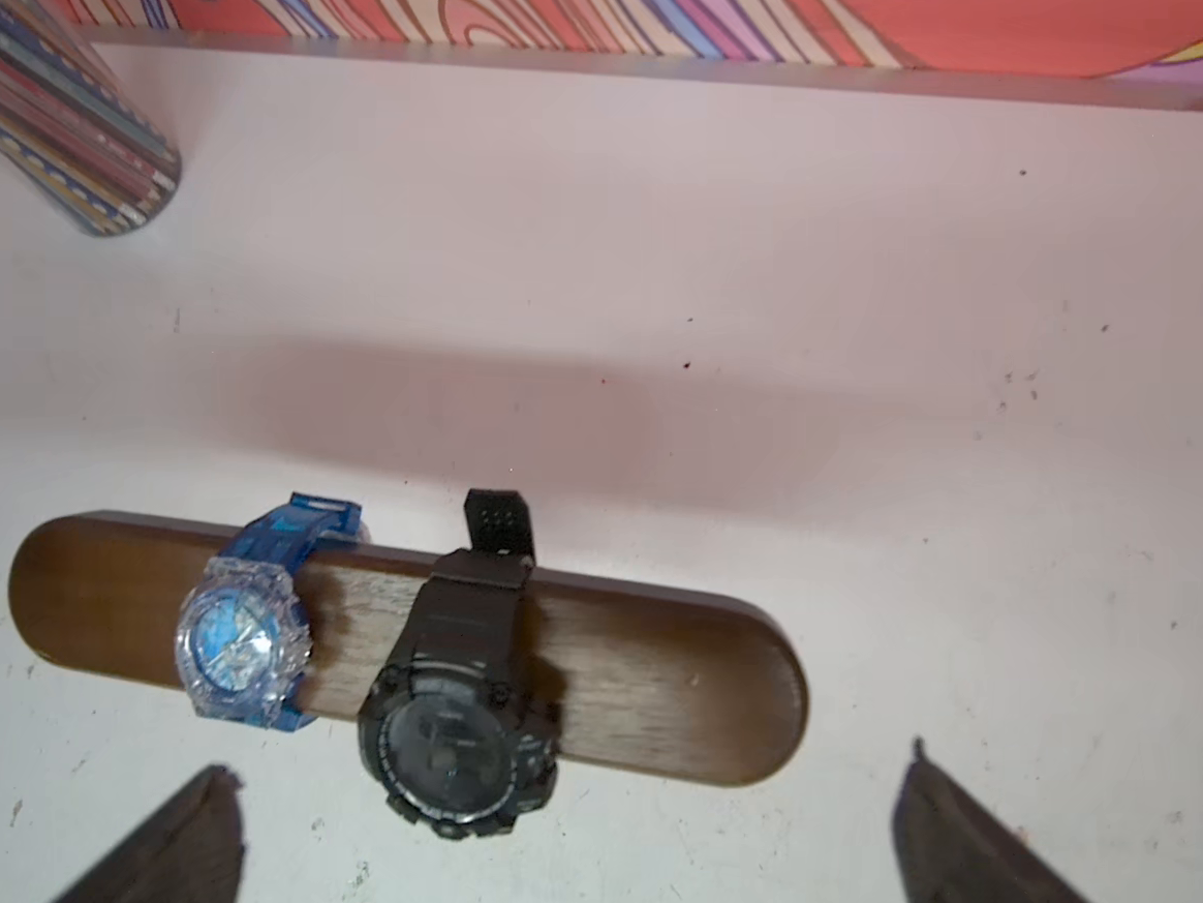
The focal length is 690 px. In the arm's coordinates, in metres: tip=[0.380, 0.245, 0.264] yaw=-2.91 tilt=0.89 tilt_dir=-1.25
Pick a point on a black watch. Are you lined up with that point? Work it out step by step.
Black watch: pixel (460, 756)
Where the gripper would land if it went straight down: (615, 773)
Offset right in the image ≈ -0.040 m
Offset up in the image ≈ 0.004 m
Image right, in the arm's axes = (cos(yaw), sin(yaw)) = (cos(-2.91), sin(-2.91)) = (-0.973, -0.230)
Image up, in the arm's axes = (-sin(yaw), cos(yaw)) = (0.230, -0.973)
Move = offset right · image right + offset up · image up = -0.040 · (-0.973, -0.230) + 0.004 · (0.230, -0.973) = (0.040, 0.005) m
Target = tip + move = (0.380, 0.245) + (0.040, 0.005) = (0.420, 0.250) m
Length of the move = √(0.040² + 0.005²) = 0.040 m
Lined up (within 0.02 m)? 0.040 ≥ 0.02, so no
